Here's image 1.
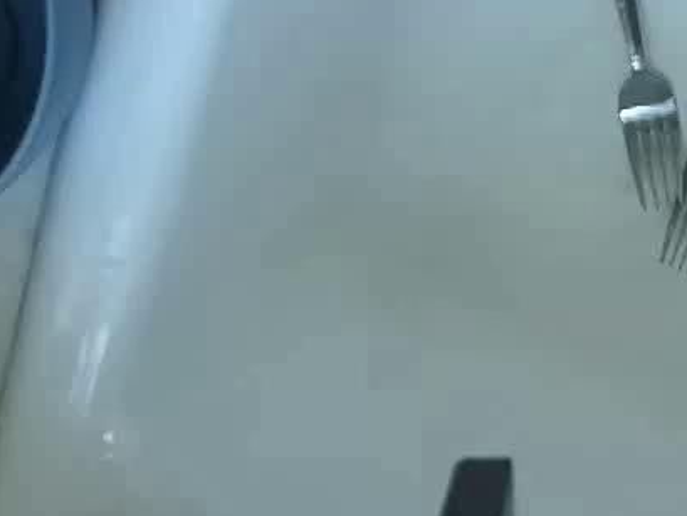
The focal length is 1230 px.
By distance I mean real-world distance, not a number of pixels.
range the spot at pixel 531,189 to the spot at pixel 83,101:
9.4 inches.
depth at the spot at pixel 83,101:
18.5 inches.
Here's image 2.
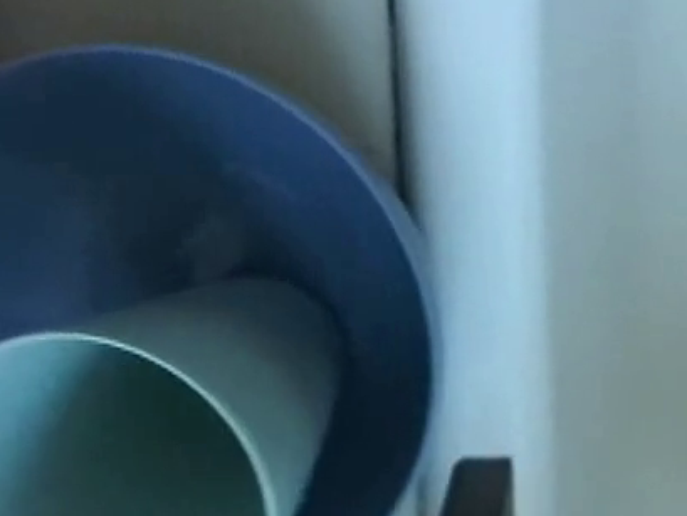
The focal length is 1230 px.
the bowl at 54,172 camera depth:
16.6 inches.
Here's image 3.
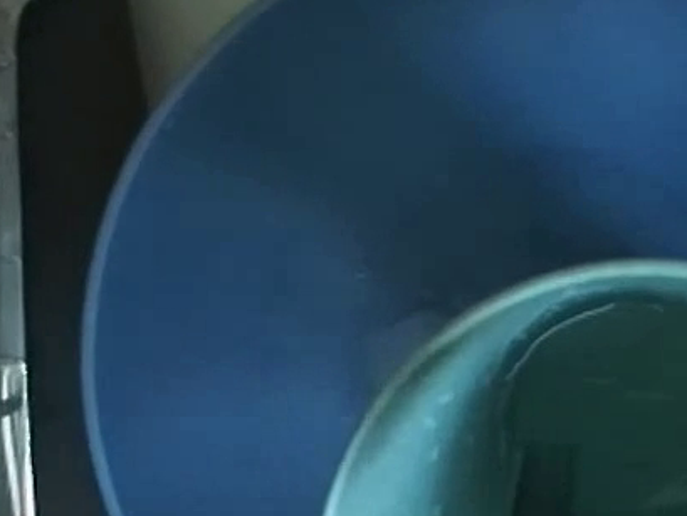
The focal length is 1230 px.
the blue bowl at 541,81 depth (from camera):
10.2 inches.
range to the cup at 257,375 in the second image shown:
12.7 inches.
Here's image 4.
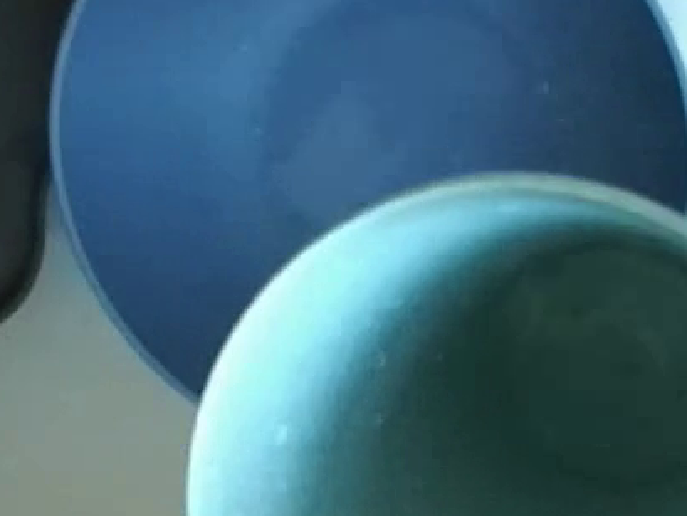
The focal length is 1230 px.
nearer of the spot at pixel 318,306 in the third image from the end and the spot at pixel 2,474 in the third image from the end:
The spot at pixel 2,474 in the third image from the end.
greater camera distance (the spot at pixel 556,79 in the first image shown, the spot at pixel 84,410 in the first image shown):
The spot at pixel 556,79 in the first image shown.
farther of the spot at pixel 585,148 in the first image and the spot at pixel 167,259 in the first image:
The spot at pixel 585,148 in the first image.
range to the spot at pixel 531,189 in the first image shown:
24.6 inches.
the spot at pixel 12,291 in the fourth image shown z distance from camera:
16.0 inches.
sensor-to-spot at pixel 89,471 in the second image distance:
15.4 inches.
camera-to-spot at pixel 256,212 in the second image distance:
16.5 inches.
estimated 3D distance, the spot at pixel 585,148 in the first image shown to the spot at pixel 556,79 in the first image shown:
1.4 inches.
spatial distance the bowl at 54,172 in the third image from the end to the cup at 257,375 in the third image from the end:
5.2 inches.
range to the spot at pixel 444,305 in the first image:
25.7 inches.
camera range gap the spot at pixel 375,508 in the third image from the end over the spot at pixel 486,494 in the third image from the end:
8.8 inches.
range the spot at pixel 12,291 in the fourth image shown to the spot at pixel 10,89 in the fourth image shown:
2.4 inches.
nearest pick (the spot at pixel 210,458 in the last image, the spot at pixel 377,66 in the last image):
The spot at pixel 210,458 in the last image.
